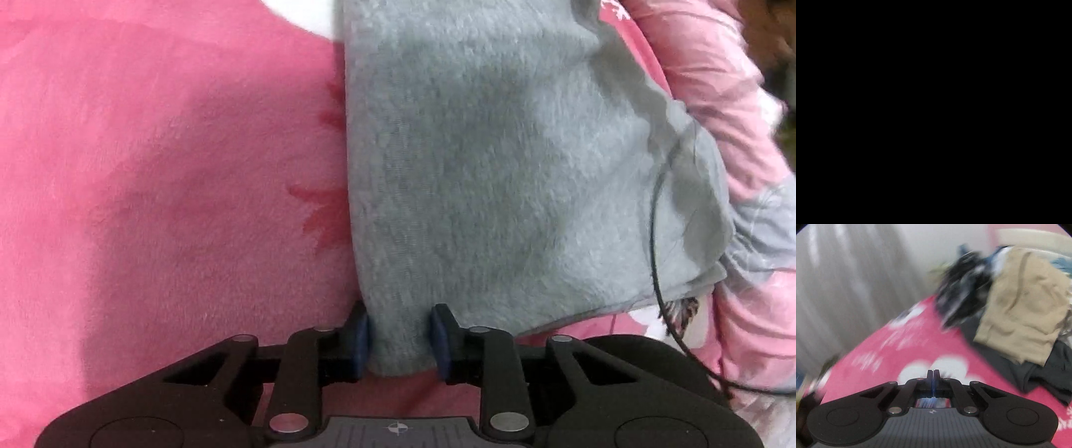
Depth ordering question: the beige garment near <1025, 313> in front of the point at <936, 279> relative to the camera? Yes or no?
Yes.
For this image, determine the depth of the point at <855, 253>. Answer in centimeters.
86.3cm.
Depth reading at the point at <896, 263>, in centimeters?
117.3cm.
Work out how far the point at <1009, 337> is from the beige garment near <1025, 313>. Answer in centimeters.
8.2cm.
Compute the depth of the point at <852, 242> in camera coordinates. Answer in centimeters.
79.3cm.
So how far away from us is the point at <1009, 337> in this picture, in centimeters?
27.1cm.
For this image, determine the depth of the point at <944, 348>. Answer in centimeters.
39.0cm.
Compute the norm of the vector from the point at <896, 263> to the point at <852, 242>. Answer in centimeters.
56.0cm.
